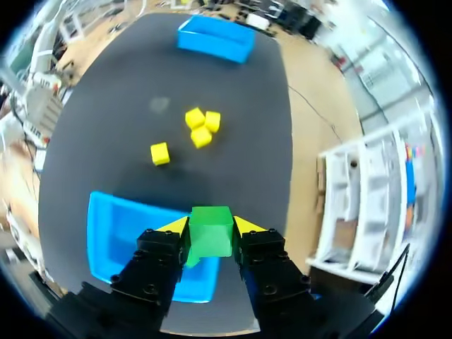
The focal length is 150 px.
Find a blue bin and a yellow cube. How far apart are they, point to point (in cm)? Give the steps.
Blue bin: pixel (118, 220), depth ≈ 24.0 cm
Yellow cube: pixel (201, 137), depth ≈ 28.2 cm
Offset in the image plane ≈ 23.9 cm
Depth offset = 28.2 - 24.0 = 4.2 cm
Total distance = √(offset in the image plane² + depth offset²) = √(23.9² + 4.2²) = 24.3 cm
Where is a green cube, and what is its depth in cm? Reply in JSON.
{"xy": [210, 224], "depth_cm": 10.5}
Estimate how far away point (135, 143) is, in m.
0.281
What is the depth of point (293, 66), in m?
1.312
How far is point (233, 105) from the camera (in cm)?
34.1
